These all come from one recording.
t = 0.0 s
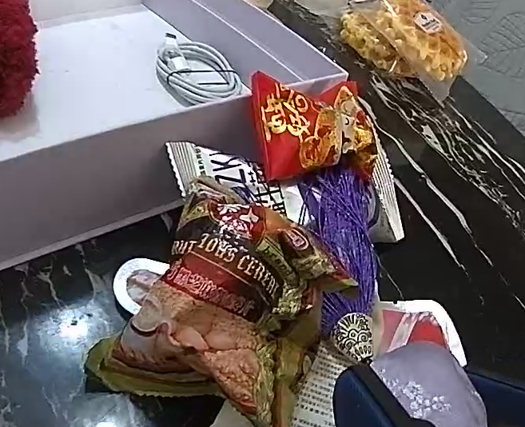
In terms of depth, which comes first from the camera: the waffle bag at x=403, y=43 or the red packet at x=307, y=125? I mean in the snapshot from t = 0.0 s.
the red packet
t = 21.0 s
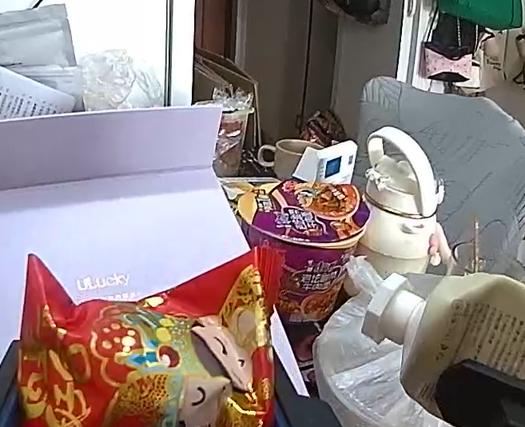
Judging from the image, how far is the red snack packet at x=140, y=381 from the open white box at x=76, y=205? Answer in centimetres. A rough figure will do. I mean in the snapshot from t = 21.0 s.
27 centimetres
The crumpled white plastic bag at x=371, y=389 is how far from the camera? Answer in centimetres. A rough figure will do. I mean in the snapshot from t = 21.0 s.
30 centimetres
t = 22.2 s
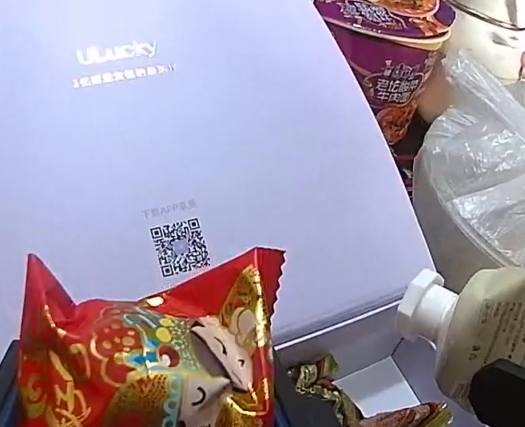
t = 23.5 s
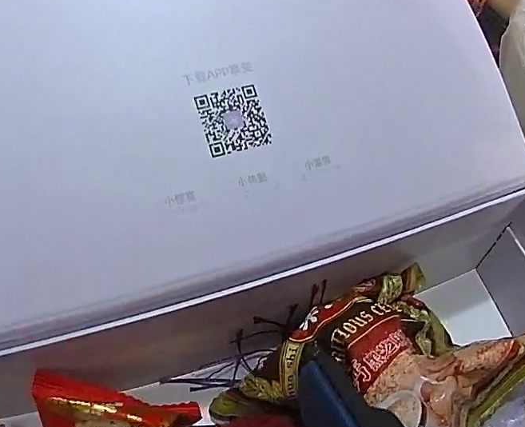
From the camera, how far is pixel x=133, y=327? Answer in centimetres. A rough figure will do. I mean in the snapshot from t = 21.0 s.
9 centimetres
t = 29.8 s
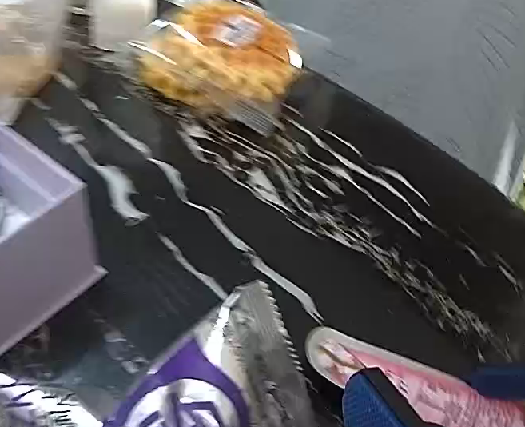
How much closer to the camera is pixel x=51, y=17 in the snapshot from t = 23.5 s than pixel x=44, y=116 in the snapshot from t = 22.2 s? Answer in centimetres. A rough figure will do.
4 centimetres
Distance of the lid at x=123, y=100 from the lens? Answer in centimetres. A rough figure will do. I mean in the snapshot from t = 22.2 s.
19 centimetres
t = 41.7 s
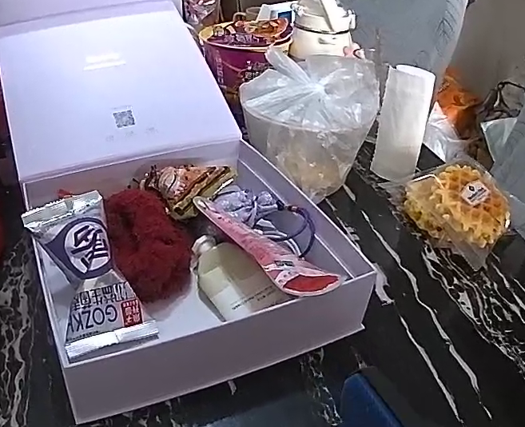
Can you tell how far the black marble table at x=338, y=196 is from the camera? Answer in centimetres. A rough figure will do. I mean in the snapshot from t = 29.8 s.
29 centimetres
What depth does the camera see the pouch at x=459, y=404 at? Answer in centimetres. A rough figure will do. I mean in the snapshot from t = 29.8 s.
19 centimetres
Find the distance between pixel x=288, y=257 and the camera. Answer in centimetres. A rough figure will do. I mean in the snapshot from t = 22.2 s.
19 centimetres
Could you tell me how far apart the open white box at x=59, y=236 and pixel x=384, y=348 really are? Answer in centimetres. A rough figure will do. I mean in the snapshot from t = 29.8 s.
15 centimetres
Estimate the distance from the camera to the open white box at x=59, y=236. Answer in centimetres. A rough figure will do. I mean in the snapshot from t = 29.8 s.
19 centimetres
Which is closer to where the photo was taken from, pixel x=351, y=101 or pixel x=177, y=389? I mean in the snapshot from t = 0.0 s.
pixel x=177, y=389
